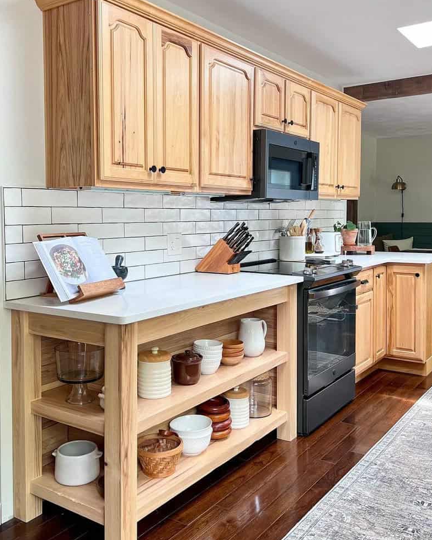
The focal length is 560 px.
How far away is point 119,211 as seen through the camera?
2.86 meters

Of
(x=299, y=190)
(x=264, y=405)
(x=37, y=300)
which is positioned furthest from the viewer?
(x=299, y=190)

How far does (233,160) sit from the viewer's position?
124 inches

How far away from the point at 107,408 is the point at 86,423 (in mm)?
161

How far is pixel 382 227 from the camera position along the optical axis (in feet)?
29.5

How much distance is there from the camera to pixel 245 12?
133 inches

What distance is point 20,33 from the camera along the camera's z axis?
2.34 meters

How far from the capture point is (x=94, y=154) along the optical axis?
2.29 meters

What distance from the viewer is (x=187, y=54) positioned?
109 inches

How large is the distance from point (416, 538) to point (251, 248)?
226cm

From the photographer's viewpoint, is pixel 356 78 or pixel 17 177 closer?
pixel 17 177

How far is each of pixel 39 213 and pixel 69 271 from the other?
34cm

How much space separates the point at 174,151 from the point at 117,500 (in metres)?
1.57

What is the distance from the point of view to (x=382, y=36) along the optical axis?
3.83 metres

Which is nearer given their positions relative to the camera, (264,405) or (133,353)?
(133,353)

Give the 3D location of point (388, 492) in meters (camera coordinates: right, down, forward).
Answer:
(0.78, 1.00, 2.55)

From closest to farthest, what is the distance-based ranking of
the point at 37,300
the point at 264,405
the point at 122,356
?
1. the point at 122,356
2. the point at 37,300
3. the point at 264,405

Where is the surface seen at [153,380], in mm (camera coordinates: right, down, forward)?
(-258, 453, 2305)

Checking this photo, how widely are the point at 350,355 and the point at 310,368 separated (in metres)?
0.58

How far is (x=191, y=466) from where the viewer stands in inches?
95.3

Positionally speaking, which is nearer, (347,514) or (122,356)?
(122,356)

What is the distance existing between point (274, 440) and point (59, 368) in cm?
135

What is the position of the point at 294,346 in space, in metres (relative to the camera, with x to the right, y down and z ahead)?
(0.43, 0.42, 3.13)
